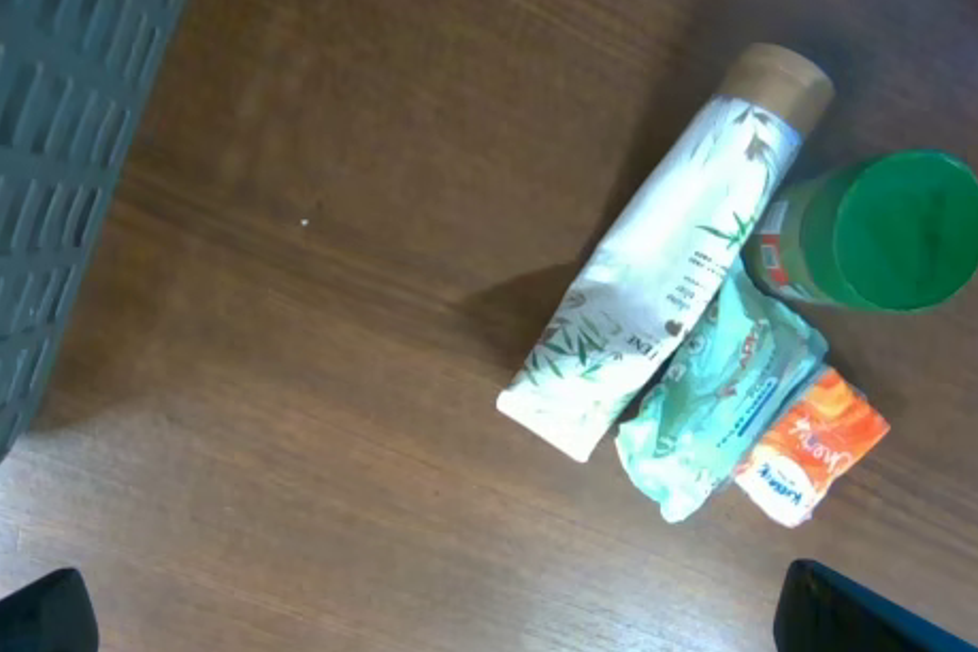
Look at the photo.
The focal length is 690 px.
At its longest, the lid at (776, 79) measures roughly 0.046m.
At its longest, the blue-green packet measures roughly 0.119m.
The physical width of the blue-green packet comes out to 0.058m.
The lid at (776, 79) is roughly 0.027m across.
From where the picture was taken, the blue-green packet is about 0.330m away.
